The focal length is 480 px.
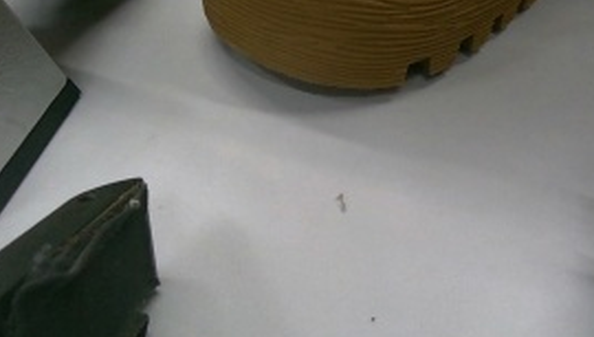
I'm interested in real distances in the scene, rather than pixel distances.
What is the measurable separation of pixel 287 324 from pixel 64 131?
0.08 m

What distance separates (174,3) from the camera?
0.17 m

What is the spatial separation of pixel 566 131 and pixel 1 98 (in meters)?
0.14

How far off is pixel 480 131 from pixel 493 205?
2.5 centimetres

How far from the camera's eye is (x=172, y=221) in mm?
110

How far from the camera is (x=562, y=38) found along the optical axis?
0.483 ft

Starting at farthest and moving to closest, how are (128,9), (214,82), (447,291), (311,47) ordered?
(128,9) > (214,82) > (311,47) > (447,291)

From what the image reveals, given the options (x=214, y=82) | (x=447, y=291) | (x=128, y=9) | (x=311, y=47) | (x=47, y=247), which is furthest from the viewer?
(x=128, y=9)

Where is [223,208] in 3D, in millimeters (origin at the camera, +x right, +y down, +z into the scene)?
(-16, 9, 111)

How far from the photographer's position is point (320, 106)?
0.13 metres

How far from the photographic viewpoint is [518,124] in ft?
0.40

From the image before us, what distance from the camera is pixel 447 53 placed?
129mm

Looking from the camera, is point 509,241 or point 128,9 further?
point 128,9

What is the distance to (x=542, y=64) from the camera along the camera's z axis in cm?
13.9

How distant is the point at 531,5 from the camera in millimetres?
160

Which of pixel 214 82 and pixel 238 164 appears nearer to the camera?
pixel 238 164

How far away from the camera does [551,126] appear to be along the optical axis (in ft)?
0.40

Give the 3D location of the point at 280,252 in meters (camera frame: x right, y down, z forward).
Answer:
(-0.003, 0.018, 0.102)

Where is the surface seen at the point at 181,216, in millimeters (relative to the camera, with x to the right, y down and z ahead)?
(-26, 11, 110)

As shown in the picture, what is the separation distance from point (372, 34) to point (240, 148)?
43 mm

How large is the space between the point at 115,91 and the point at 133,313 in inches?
3.20

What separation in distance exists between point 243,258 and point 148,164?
3.8 cm
